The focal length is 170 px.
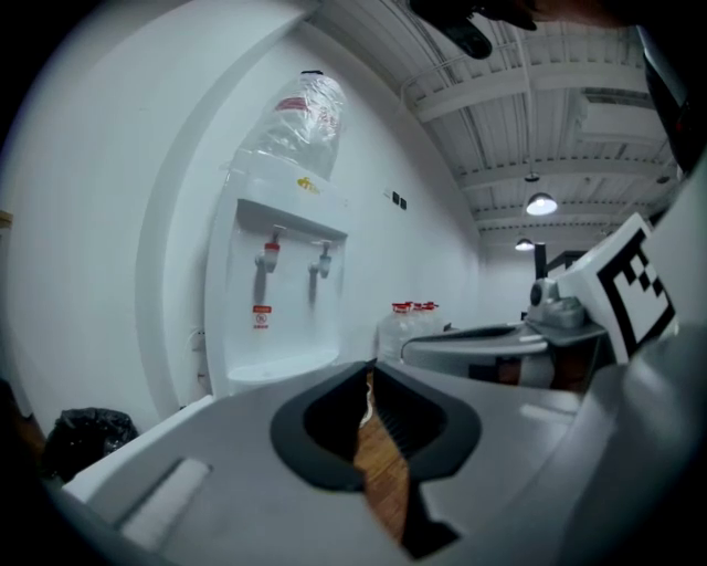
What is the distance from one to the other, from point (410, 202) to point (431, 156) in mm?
1166

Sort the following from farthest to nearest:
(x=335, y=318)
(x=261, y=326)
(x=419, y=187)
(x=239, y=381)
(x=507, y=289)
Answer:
(x=507, y=289)
(x=419, y=187)
(x=335, y=318)
(x=261, y=326)
(x=239, y=381)

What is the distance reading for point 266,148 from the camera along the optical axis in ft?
0.938

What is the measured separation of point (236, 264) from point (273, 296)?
8.8cm

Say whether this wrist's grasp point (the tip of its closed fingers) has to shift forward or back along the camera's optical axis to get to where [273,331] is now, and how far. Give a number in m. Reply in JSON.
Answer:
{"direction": "forward", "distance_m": 0.180}

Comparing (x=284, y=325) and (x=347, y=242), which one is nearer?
(x=284, y=325)

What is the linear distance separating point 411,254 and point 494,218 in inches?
142.06

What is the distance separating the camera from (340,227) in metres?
0.363

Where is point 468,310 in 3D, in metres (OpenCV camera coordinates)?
(2.268, 0.613, 2.996)

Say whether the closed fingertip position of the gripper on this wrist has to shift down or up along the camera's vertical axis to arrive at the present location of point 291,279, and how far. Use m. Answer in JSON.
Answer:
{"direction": "up", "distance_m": 0.055}

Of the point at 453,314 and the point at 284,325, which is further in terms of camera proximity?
the point at 453,314

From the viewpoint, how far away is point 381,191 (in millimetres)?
1132

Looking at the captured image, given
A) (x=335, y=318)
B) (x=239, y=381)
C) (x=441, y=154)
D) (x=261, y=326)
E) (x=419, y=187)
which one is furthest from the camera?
(x=441, y=154)

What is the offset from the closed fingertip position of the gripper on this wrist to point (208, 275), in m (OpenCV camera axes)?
(-0.221, -0.060, 0.080)

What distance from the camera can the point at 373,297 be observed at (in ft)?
3.566

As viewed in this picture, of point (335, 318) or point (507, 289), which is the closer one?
point (335, 318)

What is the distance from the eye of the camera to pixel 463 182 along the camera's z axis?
252.9 centimetres

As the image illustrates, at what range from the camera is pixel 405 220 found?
53.39 inches

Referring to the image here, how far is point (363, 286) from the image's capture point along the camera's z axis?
1021mm

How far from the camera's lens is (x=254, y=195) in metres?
0.228

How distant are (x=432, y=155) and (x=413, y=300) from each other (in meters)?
2.027

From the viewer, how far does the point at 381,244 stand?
1134mm

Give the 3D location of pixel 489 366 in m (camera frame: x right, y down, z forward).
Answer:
(0.073, 0.048, 0.072)

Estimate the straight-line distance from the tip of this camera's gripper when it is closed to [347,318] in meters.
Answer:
0.847

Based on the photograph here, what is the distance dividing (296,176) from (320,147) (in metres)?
0.168

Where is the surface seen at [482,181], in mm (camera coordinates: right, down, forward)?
(2209, -1748, 2285)

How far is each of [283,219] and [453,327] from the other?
2.725 metres
